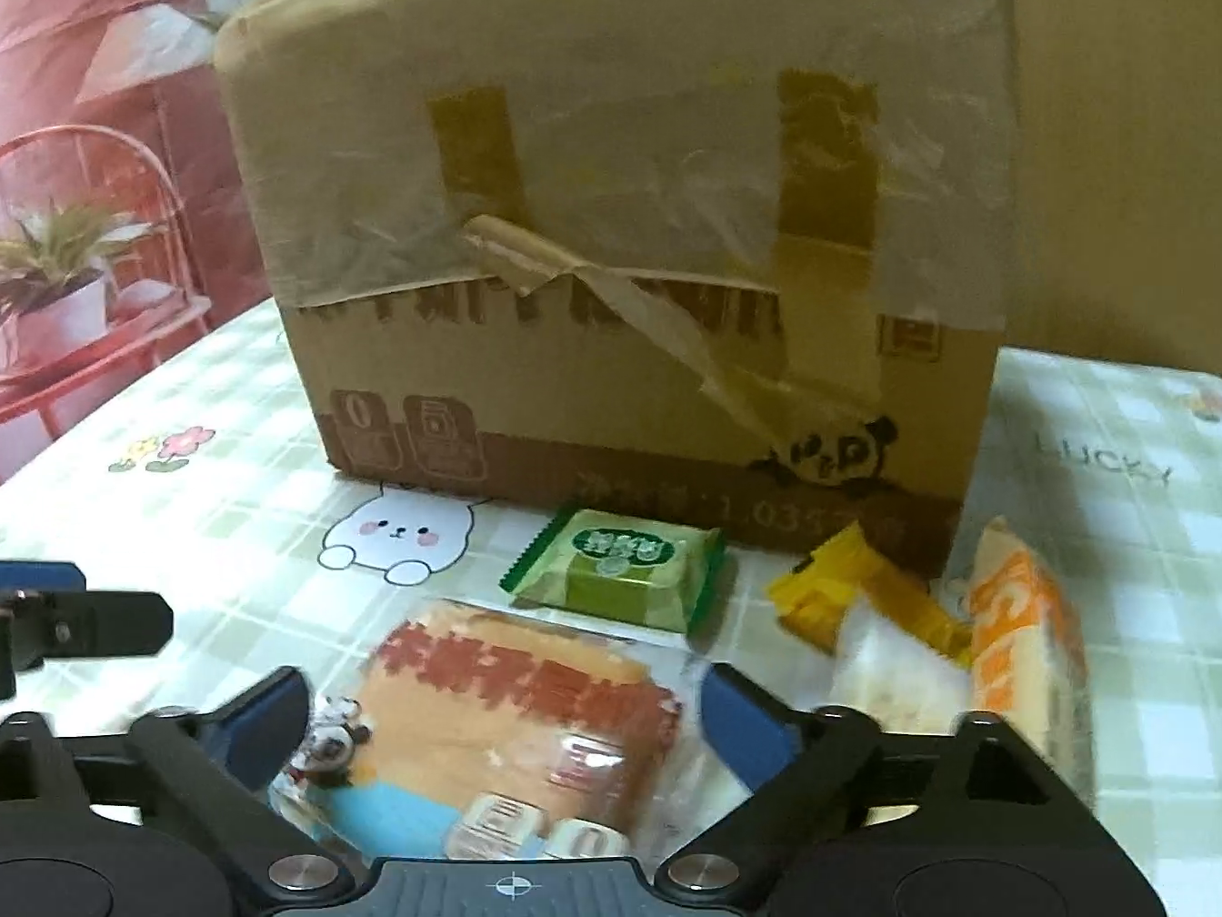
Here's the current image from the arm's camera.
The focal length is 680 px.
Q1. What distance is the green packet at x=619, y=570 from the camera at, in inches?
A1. 9.0

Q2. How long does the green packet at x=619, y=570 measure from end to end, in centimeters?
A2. 7.1

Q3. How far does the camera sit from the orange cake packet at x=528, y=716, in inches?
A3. 4.8

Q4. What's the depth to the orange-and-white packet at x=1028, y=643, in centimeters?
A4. 13.8

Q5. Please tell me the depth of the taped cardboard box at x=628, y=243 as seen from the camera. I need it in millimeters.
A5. 199

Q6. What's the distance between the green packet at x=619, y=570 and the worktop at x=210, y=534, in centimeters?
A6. 20.7

